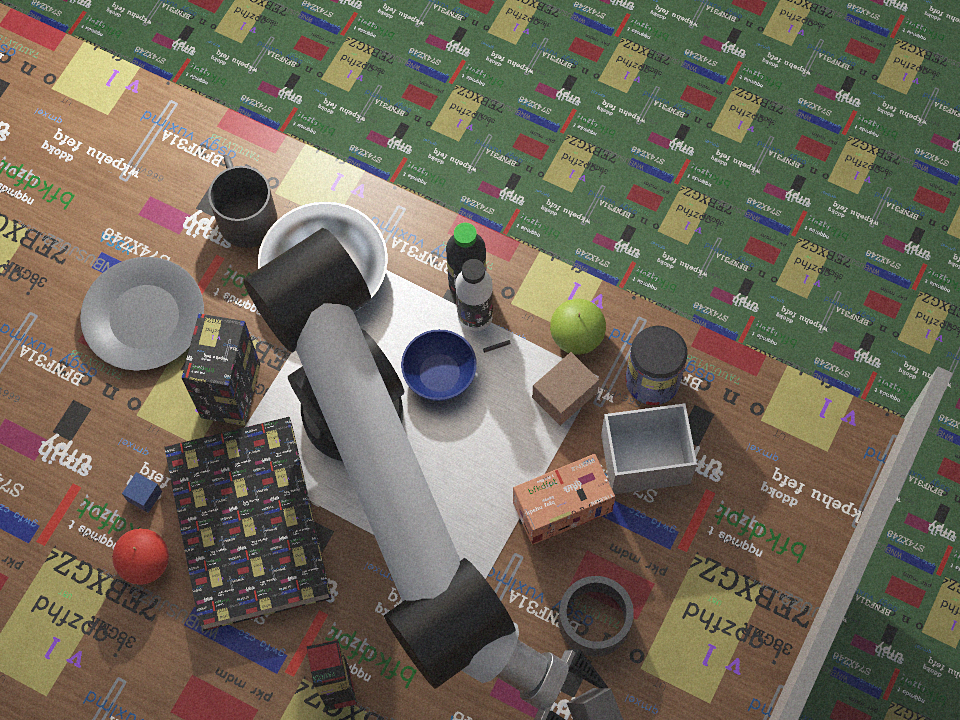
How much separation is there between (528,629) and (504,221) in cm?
123.1

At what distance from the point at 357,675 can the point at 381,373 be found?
0.388 meters

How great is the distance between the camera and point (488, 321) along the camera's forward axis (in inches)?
92.74

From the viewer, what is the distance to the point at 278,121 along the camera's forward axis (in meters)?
3.369

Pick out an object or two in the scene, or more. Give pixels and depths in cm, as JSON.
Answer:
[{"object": "box", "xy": [563, 499], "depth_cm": 220.6}, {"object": "bin", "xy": [648, 448], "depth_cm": 230.0}]

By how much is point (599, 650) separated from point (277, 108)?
62.41 inches

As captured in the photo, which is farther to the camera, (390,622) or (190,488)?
(190,488)

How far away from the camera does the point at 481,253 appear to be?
228.3cm

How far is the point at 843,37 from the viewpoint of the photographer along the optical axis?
11.229ft

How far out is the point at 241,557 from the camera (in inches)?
87.48

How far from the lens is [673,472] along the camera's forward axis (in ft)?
7.299

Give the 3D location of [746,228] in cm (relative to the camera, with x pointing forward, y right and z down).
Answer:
(327.1, 50.7, -25.0)

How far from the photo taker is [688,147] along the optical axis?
3.336 meters

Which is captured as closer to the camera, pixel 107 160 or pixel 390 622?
pixel 390 622

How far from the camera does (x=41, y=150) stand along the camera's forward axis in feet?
8.139

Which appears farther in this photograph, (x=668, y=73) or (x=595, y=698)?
(x=668, y=73)

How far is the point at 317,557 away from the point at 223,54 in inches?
59.60

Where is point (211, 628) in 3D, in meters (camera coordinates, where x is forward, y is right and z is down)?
(2.218, -0.347, 0.347)
